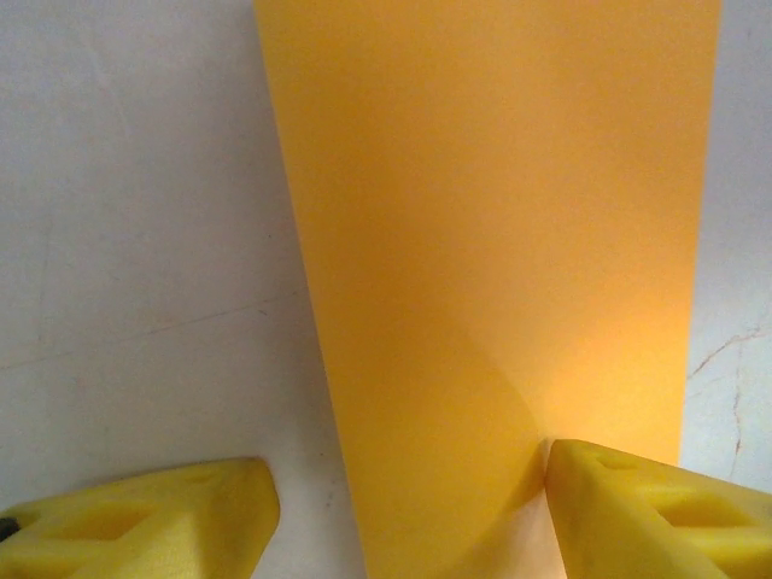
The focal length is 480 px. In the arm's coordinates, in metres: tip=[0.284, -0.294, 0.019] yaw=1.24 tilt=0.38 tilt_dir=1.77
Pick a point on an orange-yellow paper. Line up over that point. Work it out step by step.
Orange-yellow paper: at (495, 157)
Spot straight below the gripper: (390, 457)
Gap right in the image ≈ 0.021 m
Gap up in the image ≈ 0.059 m
Image right, in the arm's axes = (cos(yaw), sin(yaw)) = (cos(1.24), sin(1.24)) = (0.325, 0.946)
Image up, in the arm's axes = (-sin(yaw), cos(yaw)) = (-0.946, 0.325)
Move = gap right * image right + gap up * image up = 0.021 * (0.325, 0.946) + 0.059 * (-0.946, 0.325) = (-0.049, 0.039) m
Goal = tip + move = (0.284, -0.294) + (-0.049, 0.039) = (0.235, -0.255) m
Length of the move = sqrt((-0.049)^2 + 0.039^2) = 0.063 m
Lined up to begin with (within 0.02 m)? 0.063 >= 0.02, so no
